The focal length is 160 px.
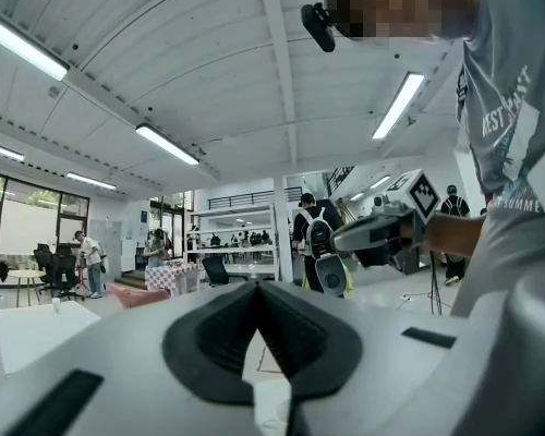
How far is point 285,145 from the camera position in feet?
9.38

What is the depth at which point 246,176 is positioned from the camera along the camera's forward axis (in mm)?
3684

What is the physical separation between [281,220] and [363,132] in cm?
232.7

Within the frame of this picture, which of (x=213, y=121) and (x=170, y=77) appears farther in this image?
(x=213, y=121)

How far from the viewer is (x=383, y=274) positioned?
339.3 cm

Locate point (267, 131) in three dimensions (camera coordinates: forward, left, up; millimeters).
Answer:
(2360, 56, 1358)

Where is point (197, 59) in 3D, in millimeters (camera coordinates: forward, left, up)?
(998, 645, 1442)

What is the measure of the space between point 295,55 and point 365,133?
2085 mm

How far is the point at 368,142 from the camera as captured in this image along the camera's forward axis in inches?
114.68

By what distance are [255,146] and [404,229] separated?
291.2 cm

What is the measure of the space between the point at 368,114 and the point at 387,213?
271.3cm

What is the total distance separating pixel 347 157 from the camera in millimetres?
3371

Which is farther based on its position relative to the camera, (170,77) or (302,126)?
(302,126)

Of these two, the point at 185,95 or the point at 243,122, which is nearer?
the point at 185,95

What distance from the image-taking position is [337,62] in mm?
1210

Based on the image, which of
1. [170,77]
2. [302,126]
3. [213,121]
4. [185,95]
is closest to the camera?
[170,77]

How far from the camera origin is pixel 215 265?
225.7 centimetres

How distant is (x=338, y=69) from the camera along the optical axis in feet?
4.24

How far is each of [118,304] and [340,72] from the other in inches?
189.26

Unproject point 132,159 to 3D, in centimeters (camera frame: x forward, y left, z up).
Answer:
(235.0, 266.2, 108.1)

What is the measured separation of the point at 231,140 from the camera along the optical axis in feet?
6.75

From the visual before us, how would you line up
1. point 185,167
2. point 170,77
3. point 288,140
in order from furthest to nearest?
1. point 185,167
2. point 288,140
3. point 170,77

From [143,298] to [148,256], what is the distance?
205.3 cm
